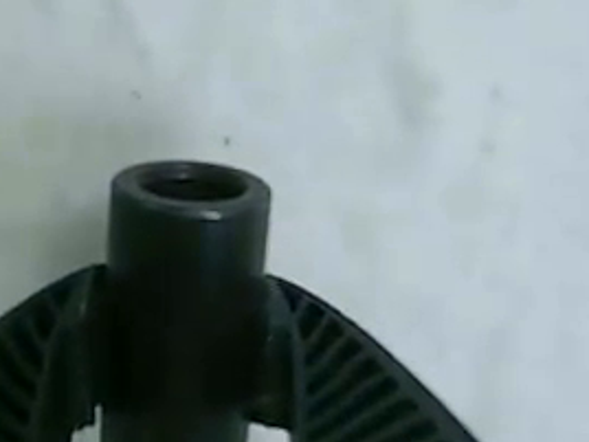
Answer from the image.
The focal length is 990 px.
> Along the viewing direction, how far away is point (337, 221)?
Point (337, 221) is at a depth of 13.5 centimeters.
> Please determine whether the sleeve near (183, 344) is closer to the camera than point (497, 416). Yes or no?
Yes.
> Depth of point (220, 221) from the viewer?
The distance from the camera to point (220, 221) is 11.0 centimeters.
